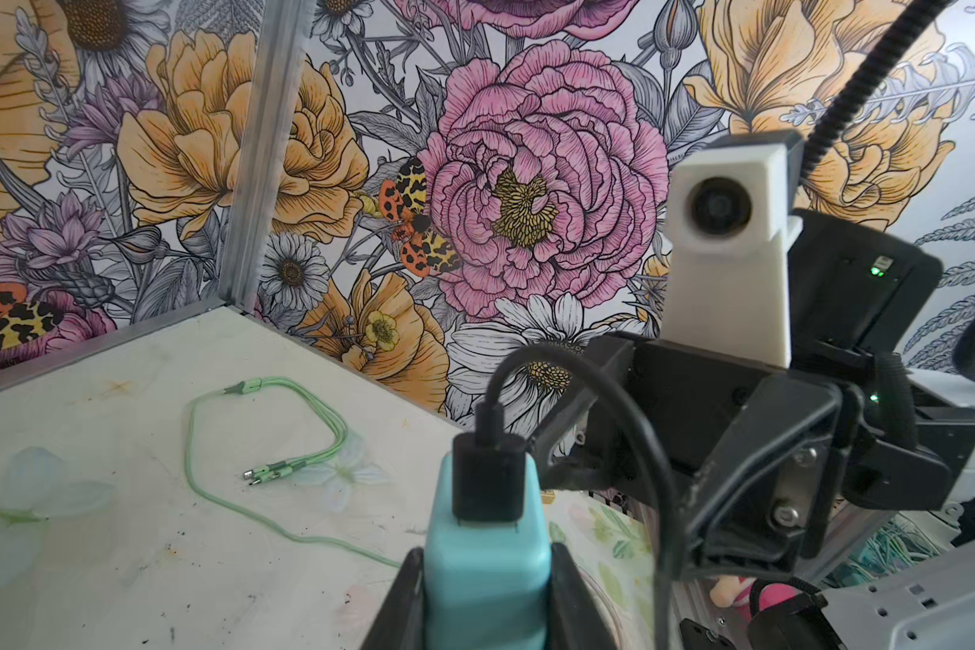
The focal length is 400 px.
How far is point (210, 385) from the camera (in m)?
0.463
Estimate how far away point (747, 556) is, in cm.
13.3
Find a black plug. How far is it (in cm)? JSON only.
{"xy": [486, 452], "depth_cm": 8.2}
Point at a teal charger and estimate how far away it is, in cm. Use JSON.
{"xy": [486, 558], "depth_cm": 7.9}
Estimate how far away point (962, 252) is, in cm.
50.0
